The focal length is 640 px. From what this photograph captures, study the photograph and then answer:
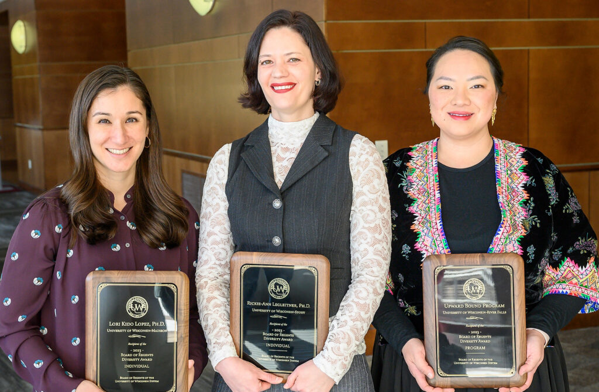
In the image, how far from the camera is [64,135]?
10148mm

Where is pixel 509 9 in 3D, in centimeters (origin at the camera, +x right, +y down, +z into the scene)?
(133, -118, 402)

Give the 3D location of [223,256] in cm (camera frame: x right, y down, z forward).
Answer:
(-22, 18, 187)

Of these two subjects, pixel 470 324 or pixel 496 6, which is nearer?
pixel 470 324

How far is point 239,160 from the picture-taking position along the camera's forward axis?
192 centimetres

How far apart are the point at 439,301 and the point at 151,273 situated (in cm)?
77

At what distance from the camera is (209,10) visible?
203 inches

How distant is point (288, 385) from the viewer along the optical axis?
169 centimetres

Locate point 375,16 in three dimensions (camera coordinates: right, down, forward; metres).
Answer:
(0.46, -1.08, 3.82)

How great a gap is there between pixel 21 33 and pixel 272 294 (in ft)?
34.1

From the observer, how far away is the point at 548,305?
1.93 metres

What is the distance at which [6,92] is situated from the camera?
45.0 feet

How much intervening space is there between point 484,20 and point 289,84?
2.56 m

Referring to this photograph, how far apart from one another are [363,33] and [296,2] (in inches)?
19.7

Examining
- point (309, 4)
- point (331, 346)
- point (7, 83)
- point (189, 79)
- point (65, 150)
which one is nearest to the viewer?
point (331, 346)

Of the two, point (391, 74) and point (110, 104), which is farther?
point (391, 74)

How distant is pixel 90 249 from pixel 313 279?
635mm

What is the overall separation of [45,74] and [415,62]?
25.6ft

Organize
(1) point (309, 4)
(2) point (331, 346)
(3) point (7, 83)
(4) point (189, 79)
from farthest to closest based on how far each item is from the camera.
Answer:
(3) point (7, 83), (4) point (189, 79), (1) point (309, 4), (2) point (331, 346)

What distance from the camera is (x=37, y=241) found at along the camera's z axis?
1.70 metres

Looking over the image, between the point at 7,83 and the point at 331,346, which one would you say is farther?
the point at 7,83

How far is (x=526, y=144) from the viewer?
417 cm

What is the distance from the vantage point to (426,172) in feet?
6.59
